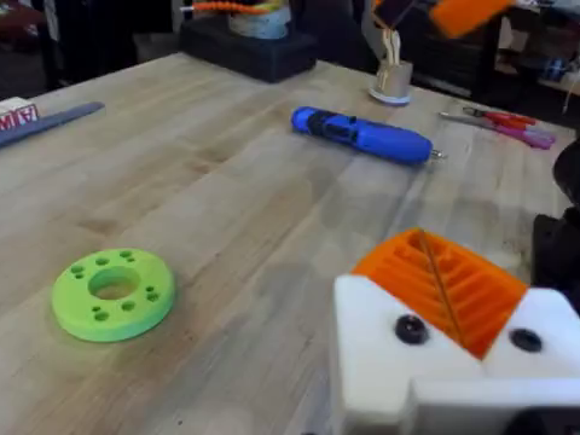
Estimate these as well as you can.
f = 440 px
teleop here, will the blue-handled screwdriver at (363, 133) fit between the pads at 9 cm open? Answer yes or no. Yes
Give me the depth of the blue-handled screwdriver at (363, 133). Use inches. 24.1
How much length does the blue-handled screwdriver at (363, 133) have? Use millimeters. 209
